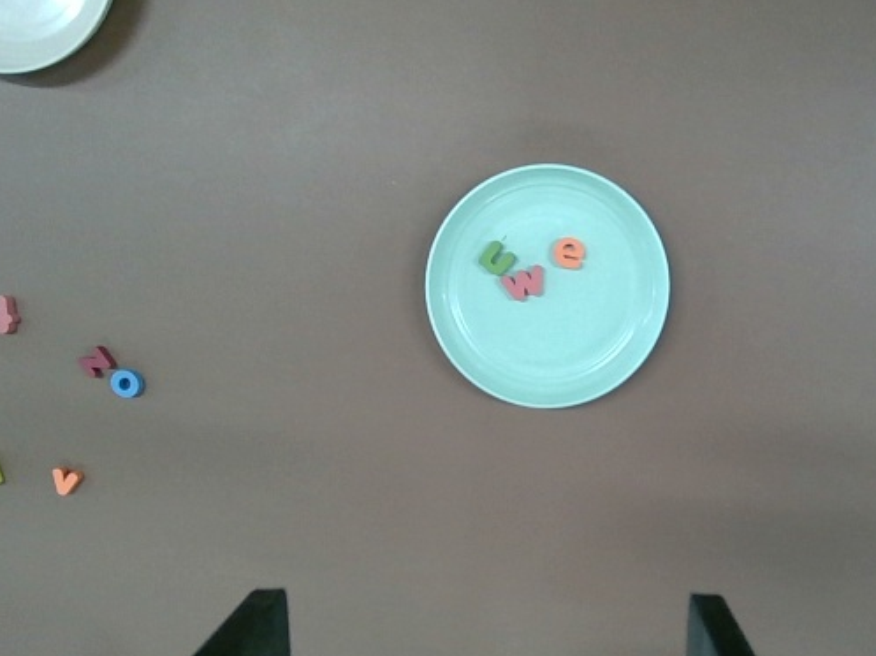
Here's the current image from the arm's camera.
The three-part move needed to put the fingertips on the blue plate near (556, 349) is 3.0 cm to the right, 2.1 cm up and 42.6 cm forward.
